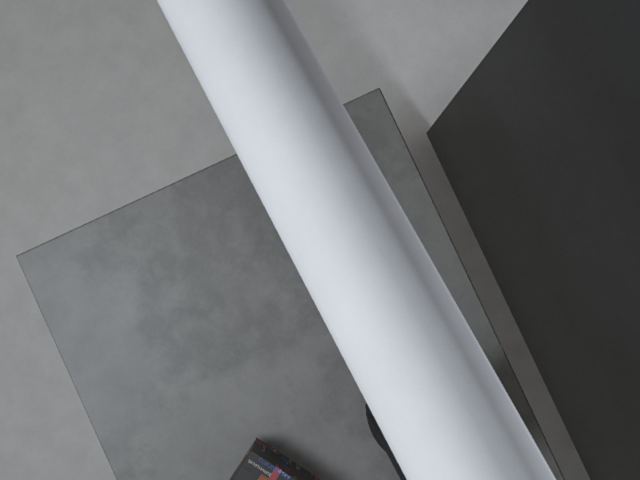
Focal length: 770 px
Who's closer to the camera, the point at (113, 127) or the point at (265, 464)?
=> The point at (265, 464)
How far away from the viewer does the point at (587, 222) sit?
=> 109.3 cm
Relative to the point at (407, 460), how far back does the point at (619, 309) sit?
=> 68.9 cm
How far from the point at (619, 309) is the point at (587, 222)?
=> 14.4 cm
